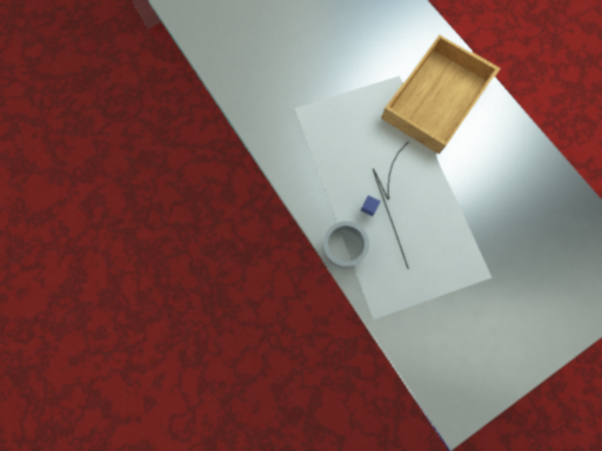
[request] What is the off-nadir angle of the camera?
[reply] 13°
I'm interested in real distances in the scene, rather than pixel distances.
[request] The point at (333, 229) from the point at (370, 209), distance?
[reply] 0.10 m
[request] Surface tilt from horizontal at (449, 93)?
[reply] 0°
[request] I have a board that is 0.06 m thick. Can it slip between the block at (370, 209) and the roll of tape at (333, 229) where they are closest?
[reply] No
